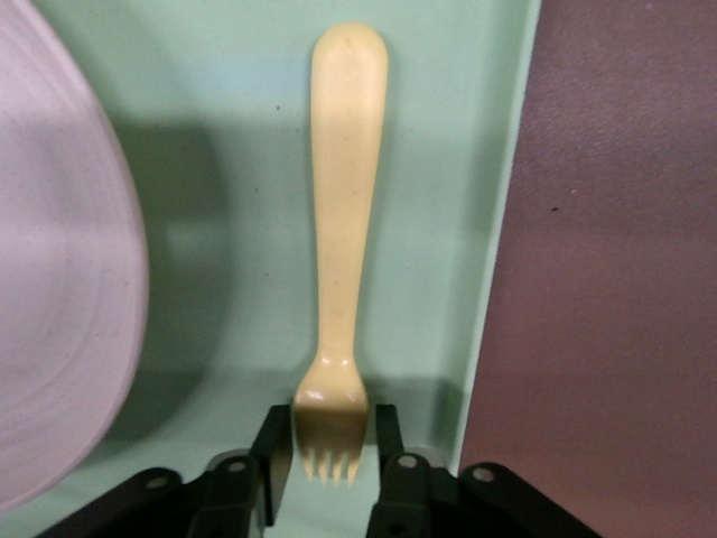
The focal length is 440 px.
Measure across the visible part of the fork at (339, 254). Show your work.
Actual span ≈ 14.3 cm
Edges: (327, 476), (352, 23)
Apparent span = √((352 - 327)² + (476 - 23)²) = 454 px
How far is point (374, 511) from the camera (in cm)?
9.0
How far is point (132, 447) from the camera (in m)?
0.165
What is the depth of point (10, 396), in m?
0.157
